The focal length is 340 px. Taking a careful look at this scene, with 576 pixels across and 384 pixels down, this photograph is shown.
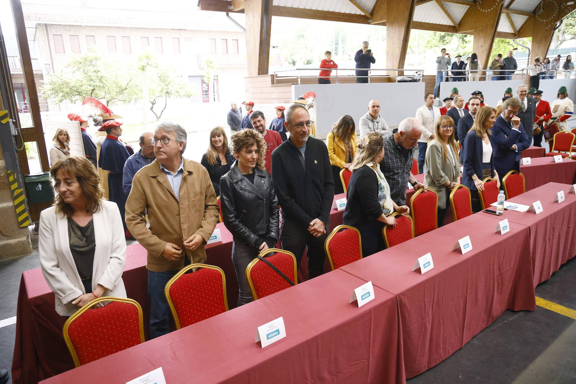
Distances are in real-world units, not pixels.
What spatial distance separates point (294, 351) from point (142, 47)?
18871 millimetres

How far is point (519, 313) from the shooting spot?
8.91ft

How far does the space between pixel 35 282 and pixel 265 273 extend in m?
1.50

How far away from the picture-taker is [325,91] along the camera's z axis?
791cm

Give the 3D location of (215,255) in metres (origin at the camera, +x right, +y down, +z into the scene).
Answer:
(-0.58, 0.51, 2.74)

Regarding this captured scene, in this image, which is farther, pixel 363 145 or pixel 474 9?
pixel 474 9

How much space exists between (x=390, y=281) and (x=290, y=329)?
28.2 inches

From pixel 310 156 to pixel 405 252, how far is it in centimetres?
96

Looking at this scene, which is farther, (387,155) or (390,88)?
(390,88)

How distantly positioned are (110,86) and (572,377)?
42.6ft

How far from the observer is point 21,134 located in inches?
193

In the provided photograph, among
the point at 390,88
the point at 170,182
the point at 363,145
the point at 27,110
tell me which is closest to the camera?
the point at 170,182

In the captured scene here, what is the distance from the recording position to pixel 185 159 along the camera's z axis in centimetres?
219

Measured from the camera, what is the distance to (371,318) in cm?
175

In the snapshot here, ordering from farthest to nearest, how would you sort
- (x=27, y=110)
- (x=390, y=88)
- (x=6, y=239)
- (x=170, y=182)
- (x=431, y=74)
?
(x=431, y=74) > (x=390, y=88) > (x=27, y=110) > (x=6, y=239) > (x=170, y=182)

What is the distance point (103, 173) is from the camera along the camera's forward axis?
4.48 meters

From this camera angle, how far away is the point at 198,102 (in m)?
17.5

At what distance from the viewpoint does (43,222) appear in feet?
5.86

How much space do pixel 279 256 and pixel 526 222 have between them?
206cm

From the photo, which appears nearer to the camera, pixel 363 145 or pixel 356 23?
pixel 363 145

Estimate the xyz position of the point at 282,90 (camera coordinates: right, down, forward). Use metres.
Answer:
(-0.12, -2.24, 7.49)

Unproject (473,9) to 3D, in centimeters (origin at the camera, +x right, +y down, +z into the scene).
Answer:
(698, -688, 1281)

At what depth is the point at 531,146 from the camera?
655cm
